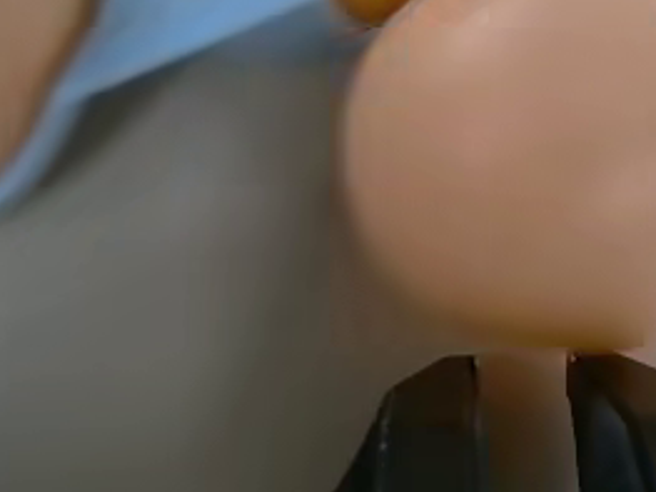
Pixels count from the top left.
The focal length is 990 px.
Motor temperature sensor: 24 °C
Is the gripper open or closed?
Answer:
Open, at least partly
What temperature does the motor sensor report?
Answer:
The motor sensor reports 24 °C.
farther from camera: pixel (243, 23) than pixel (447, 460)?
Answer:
yep
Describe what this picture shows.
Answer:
A blurry close-up shows a large, rounded, tan object just beyond two dark gripper fingers, with a grey surface behind and something light blue at the upper left.
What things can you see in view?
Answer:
I can see a large rounded tan object, two dark gripper fingers, a light blue item, a bit of something orange-brown at the top, another tan shape at the left edge and a grey surface.
